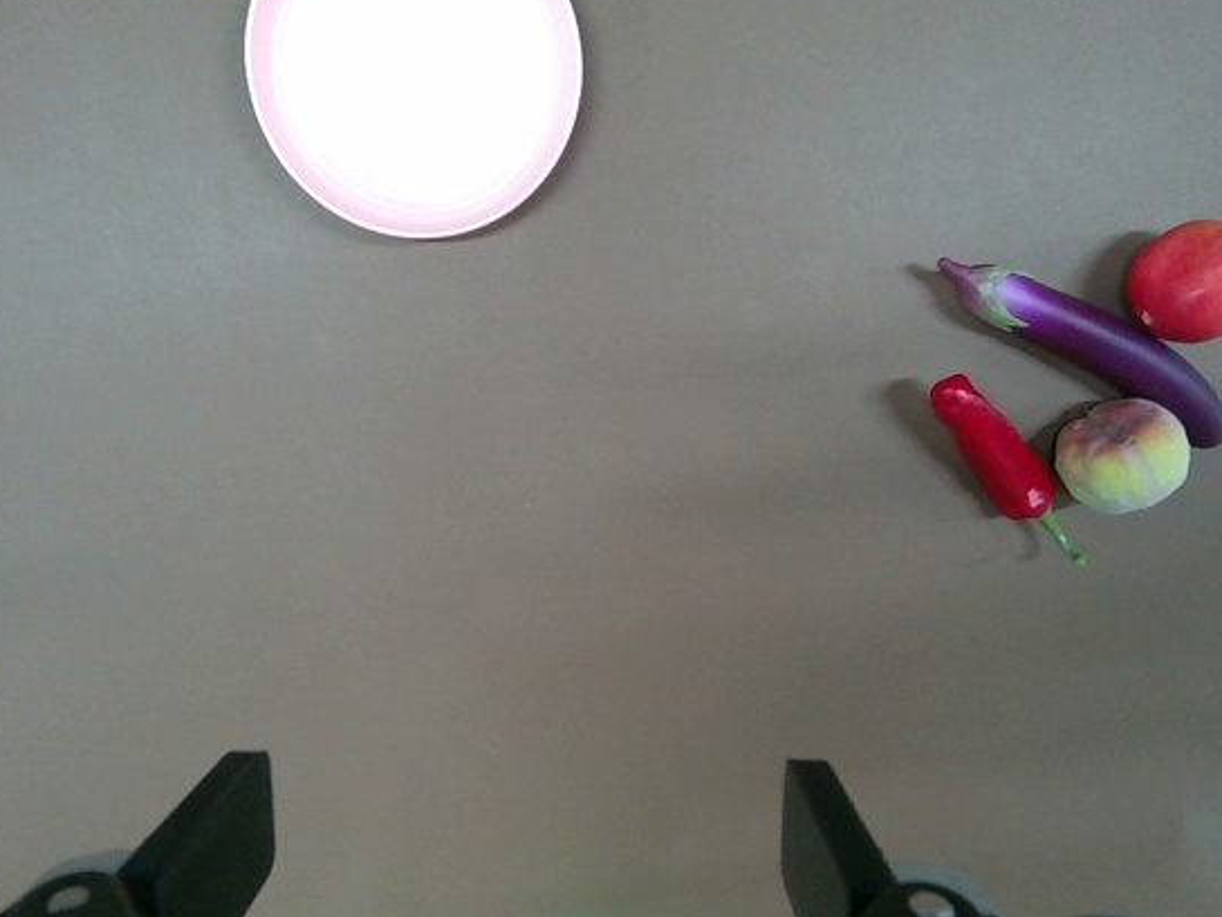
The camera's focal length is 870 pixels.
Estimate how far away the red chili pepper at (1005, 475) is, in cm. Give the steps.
Real size ≈ 4.1 cm
Edge pixels: (985, 490), (1037, 454)
Size in pixels = √((1037 − 985)² + (490 − 454)²) = 63 px
Depth = focal length × real size / size in pixels = 870 × 4.1 / 63 = 56.6 cm
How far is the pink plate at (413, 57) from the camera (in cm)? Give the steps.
Real size ≈ 19.4 cm
Edge pixels: (250, 85), (579, 85)
Size in pixels = 579 − 250 = 329 px
Depth = focal length × real size / size in pixels = 870 × 19.4 / 329 = 51.3 cm
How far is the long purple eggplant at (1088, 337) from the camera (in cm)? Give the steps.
Real size ≈ 3.7 cm
Edge pixels: (1074, 361), (1104, 311)
Size in pixels = √((1104 − 1074)² + (361 − 311)²) = 58 px
Depth = focal length × real size / size in pixels = 870 × 3.7 / 58 = 55.5 cm
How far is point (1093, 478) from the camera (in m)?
0.582
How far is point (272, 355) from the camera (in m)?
0.570
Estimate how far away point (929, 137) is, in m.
0.574
